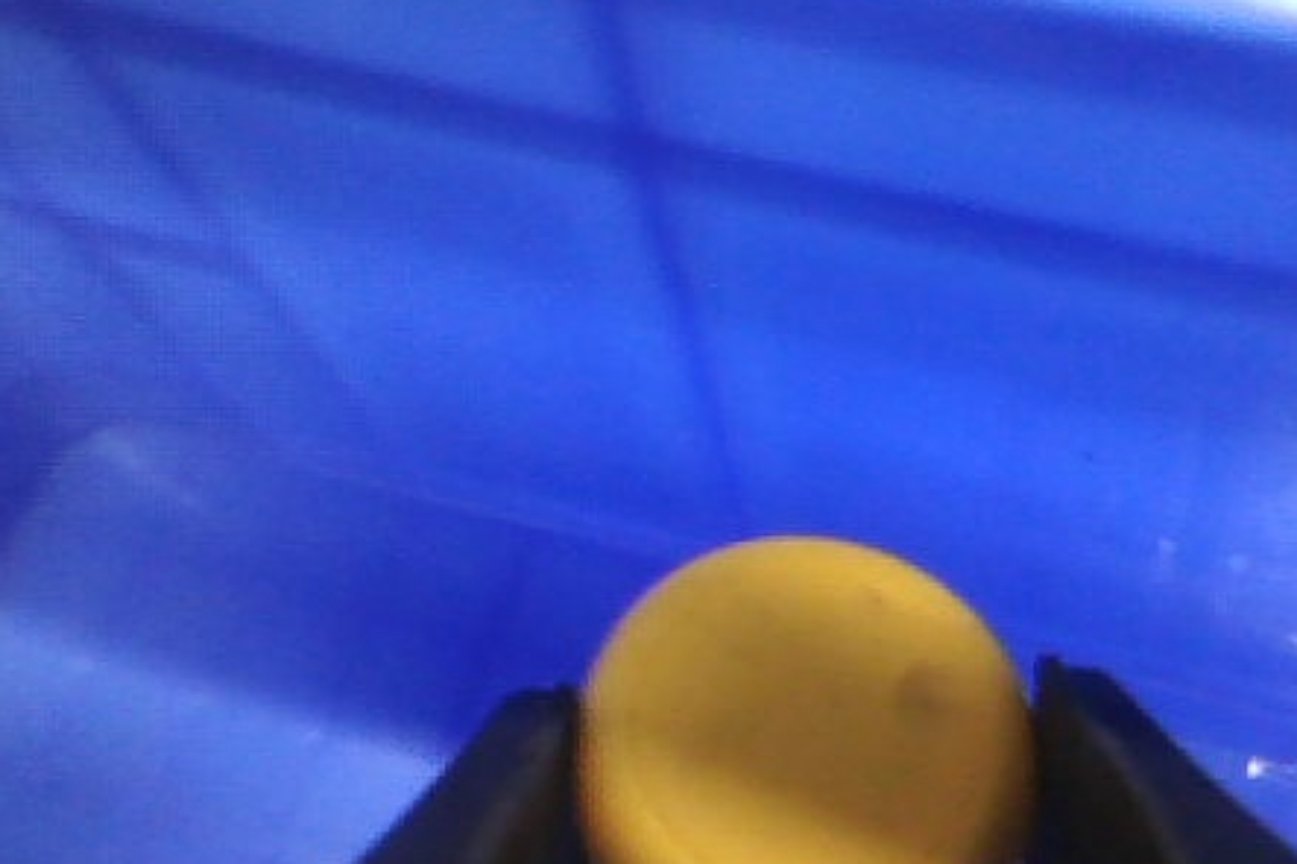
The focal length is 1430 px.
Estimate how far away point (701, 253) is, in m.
0.144
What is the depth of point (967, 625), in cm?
11.1
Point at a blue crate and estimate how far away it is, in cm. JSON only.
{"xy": [446, 185], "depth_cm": 14.8}
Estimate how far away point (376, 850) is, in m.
0.089
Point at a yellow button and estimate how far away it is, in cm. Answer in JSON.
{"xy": [809, 751], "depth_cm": 10.3}
